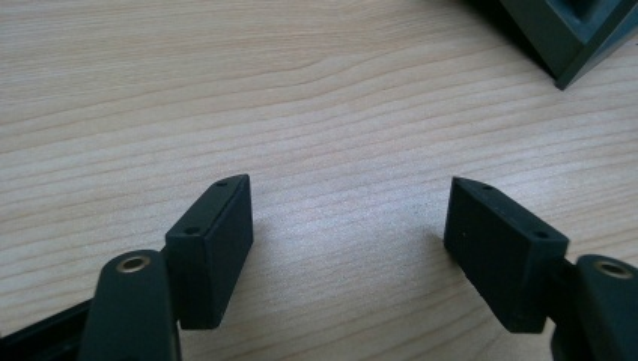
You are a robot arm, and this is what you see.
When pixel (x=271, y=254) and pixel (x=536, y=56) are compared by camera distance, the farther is pixel (x=536, y=56).
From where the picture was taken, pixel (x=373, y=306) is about 9.9 centimeters away.
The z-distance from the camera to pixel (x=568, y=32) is 13.1 centimeters.
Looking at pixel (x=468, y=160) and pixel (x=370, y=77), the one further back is pixel (x=370, y=77).
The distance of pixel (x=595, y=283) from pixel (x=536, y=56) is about 13.6 centimeters.
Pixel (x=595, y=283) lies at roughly 5.6 centimeters from the camera.
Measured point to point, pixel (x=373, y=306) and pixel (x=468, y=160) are 6.6 centimeters apart.
